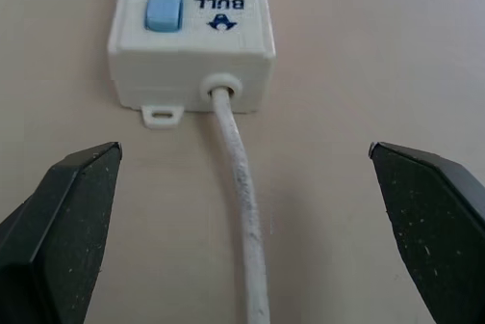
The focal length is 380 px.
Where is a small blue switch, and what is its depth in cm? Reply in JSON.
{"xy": [162, 13], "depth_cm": 12.7}
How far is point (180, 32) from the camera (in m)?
0.126
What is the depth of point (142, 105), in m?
0.142
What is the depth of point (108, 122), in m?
0.147
